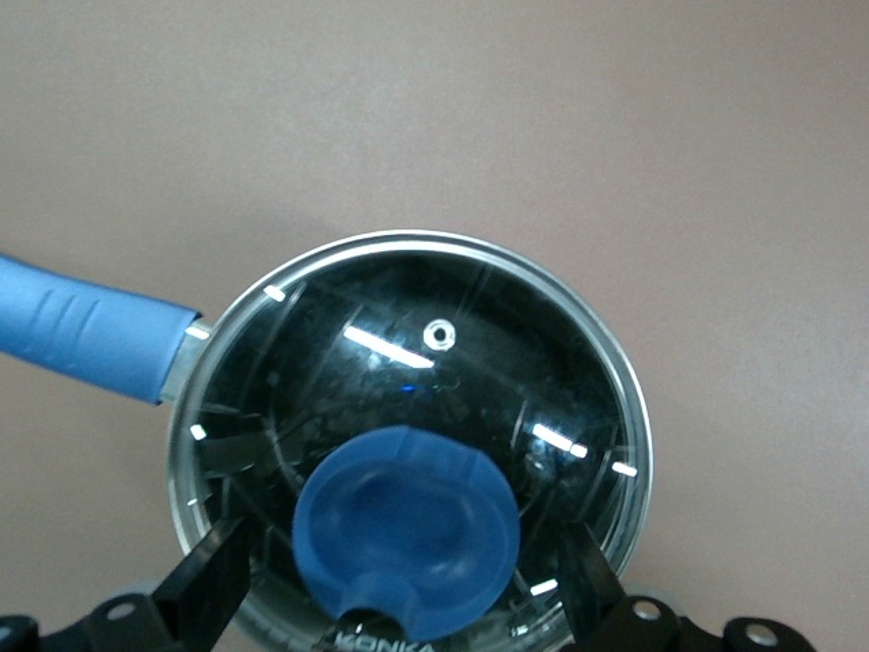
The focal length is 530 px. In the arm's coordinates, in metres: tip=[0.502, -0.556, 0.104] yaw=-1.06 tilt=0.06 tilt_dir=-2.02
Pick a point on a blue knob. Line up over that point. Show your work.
Blue knob: at (408, 530)
Where the gripper would land: (405, 530)
Error right in the image ≈ 0.001 m
Error up in the image ≈ 0.008 m
Image right, in the arm's axes = (cos(yaw), sin(yaw)) = (cos(-1.06), sin(-1.06)) = (0.489, -0.872)
Image up, in the arm's axes = (-sin(yaw), cos(yaw)) = (0.872, 0.489)
Move = error right × image right + error up × image up = 0.001 × (0.489, -0.872) + 0.008 × (0.872, 0.489) = (0.007, 0.003) m
Goal = tip + move = (0.502, -0.556) + (0.007, 0.003) = (0.509, -0.553) m
Distance to move = √(0.007² + 0.003²) = 0.008 m
Already lined up (within 0.02 m)? 0.008 < 0.02, so yes
